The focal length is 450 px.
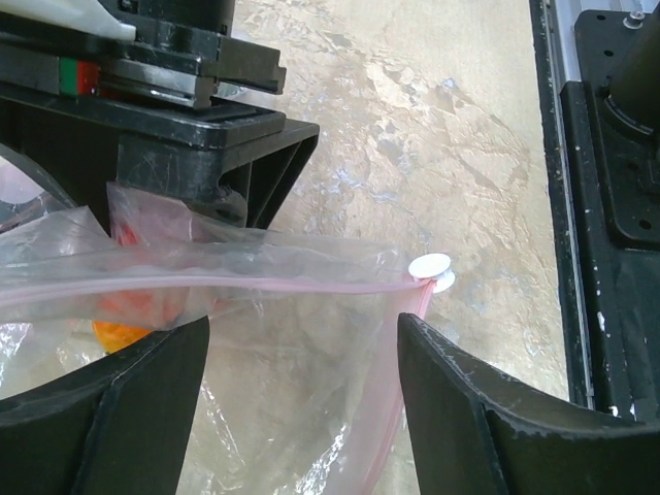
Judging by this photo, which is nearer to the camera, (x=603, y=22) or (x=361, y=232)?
(x=361, y=232)

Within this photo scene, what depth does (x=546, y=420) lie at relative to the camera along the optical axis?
6.6cm

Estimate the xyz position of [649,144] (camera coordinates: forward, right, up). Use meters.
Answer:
(0.264, 0.189, 0.061)

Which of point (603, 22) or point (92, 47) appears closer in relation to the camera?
point (92, 47)

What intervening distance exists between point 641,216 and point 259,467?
23.6 centimetres

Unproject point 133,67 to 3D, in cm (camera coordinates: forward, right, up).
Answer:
(9.0, -4.0, 3.7)

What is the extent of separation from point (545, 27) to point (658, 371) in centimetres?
26.5

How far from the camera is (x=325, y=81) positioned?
0.315 metres

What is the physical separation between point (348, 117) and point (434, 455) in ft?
0.784

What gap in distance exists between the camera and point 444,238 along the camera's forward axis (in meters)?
0.249

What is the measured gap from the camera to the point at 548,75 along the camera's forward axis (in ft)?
1.035

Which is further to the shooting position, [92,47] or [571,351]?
[571,351]

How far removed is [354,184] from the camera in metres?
0.269

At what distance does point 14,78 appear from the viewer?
9.0 cm

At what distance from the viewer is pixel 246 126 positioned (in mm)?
100

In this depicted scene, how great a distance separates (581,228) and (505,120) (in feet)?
0.292

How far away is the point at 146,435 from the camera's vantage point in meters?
0.097
